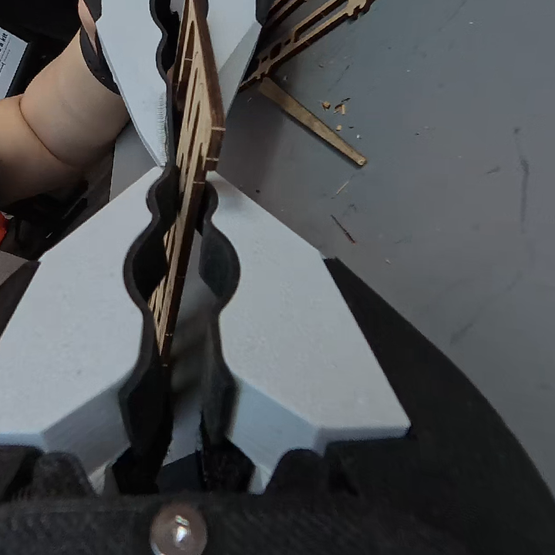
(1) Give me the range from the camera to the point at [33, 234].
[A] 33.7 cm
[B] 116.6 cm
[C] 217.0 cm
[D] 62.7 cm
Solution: B
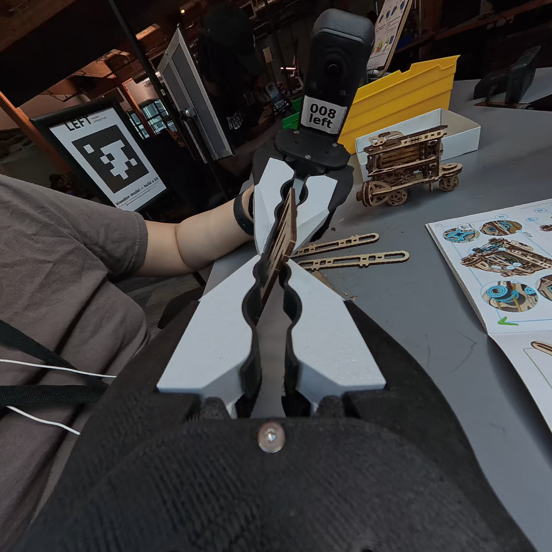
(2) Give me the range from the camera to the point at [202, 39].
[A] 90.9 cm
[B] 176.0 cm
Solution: A
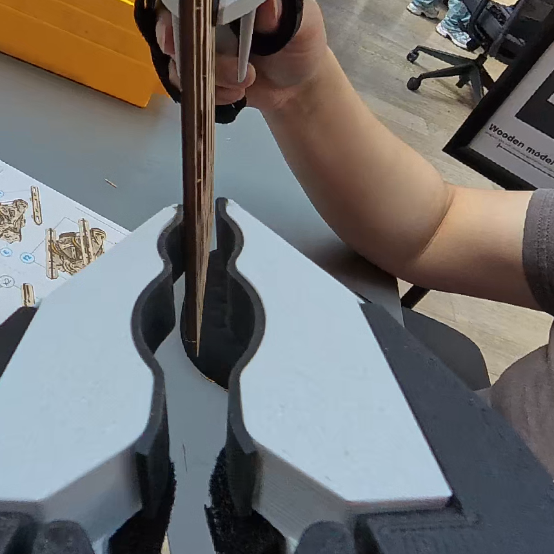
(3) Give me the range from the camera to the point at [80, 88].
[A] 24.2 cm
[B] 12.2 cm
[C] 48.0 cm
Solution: C
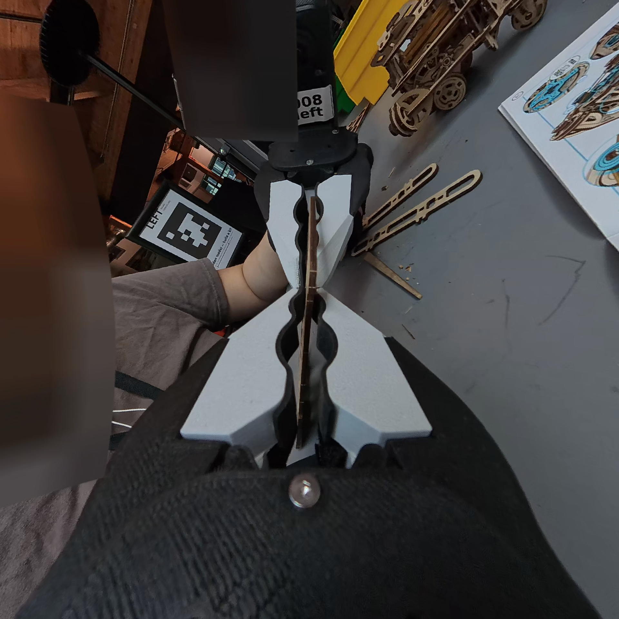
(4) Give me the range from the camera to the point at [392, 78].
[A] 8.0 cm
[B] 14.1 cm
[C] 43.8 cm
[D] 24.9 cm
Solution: D
